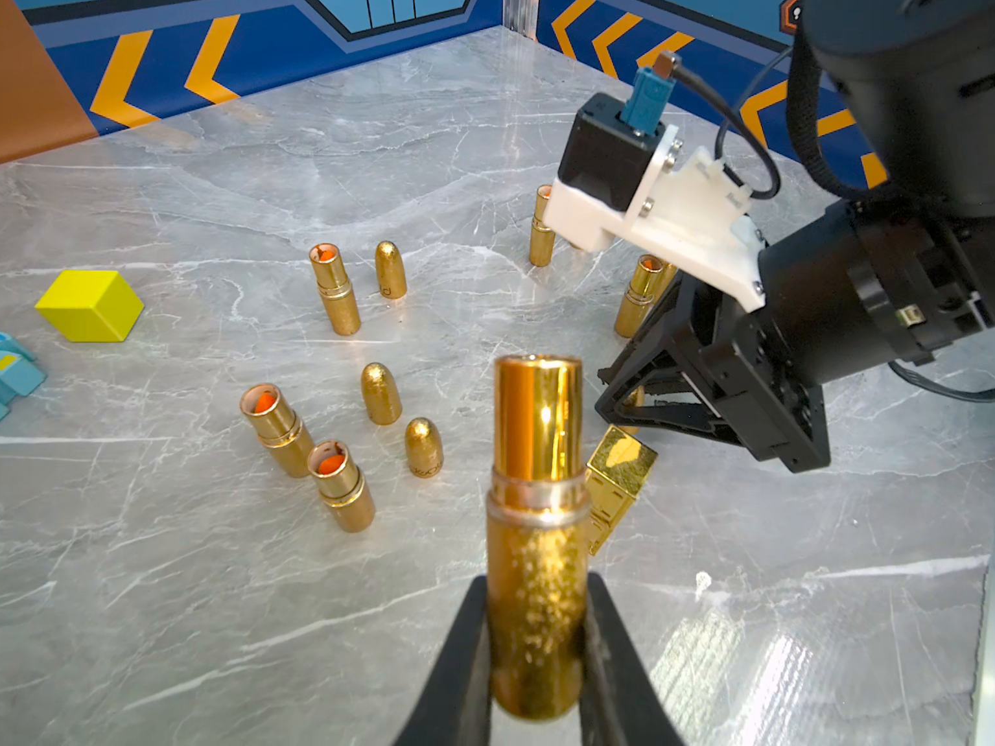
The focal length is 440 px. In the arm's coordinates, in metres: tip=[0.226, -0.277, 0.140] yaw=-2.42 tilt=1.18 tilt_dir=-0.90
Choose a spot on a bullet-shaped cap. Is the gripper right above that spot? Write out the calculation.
Bullet-shaped cap: pixel (381, 396)
Going straight down, the gripper lands at: (539, 595)
Gap right in the picture ~ -0.074 m
Gap up in the picture ~ 0.114 m
Picture right, in the arm's axes = (cos(yaw), sin(yaw)) = (cos(-2.42), sin(-2.42)) = (-0.751, -0.661)
Picture up, in the arm's axes = (-sin(yaw), cos(yaw)) = (0.661, -0.751)
Move = gap right * picture right + gap up * picture up = -0.074 * (-0.751, -0.661) + 0.114 * (0.661, -0.751) = (0.131, -0.037) m
Goal = tip + move = (0.226, -0.277) + (0.131, -0.037) = (0.357, -0.314) m
Distance to move = sqrt(0.131**2 + (-0.037)**2) = 0.136 m
Lined up (within 0.02 m)? 0.136 >= 0.02, so no
